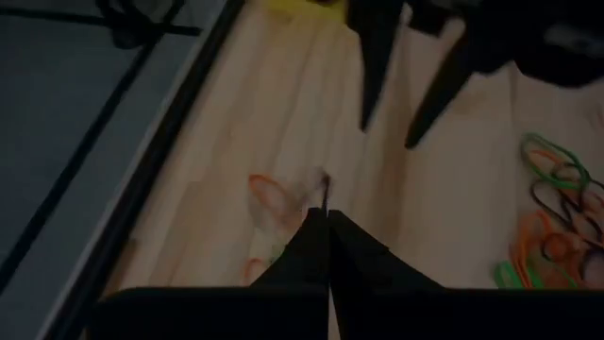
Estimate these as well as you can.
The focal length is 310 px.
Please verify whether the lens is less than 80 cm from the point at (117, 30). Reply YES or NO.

NO.

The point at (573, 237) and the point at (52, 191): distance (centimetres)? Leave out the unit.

171.3

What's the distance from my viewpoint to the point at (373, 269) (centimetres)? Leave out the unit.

6.5

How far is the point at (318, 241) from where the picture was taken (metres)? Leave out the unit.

0.079

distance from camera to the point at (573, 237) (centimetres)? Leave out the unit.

28.2

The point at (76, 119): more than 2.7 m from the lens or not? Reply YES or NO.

NO.

